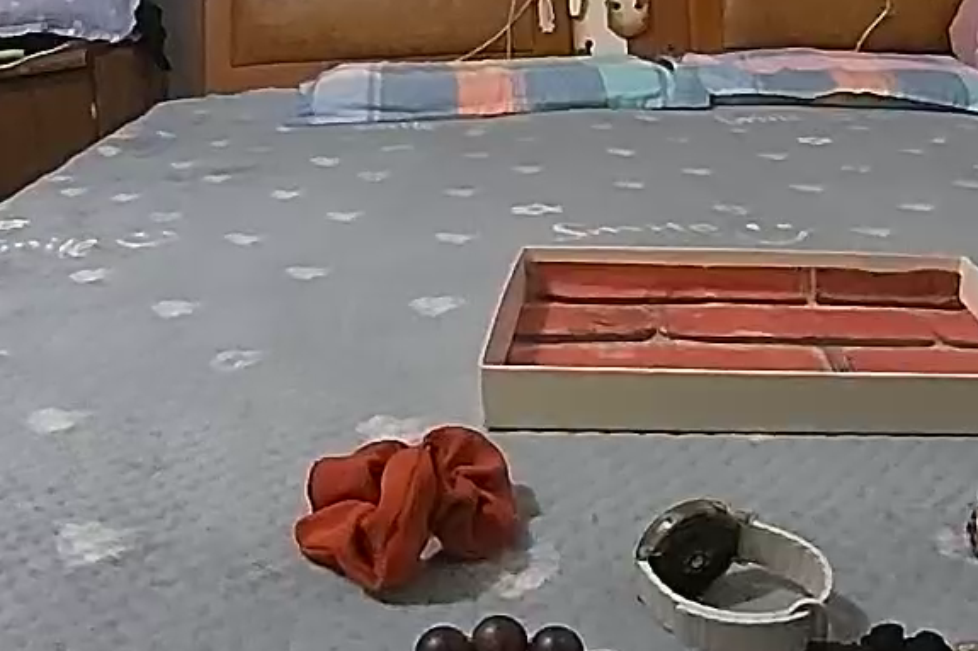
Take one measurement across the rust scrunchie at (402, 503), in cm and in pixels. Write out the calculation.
Real size ≈ 9.7 cm
Edge pixels: (296, 545), (510, 474)
Apparent size = sqrt((510 - 296)^2 + (545 - 474)^2) = 225 px
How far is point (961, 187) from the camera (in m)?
1.13
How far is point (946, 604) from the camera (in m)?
0.39
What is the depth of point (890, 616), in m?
0.38
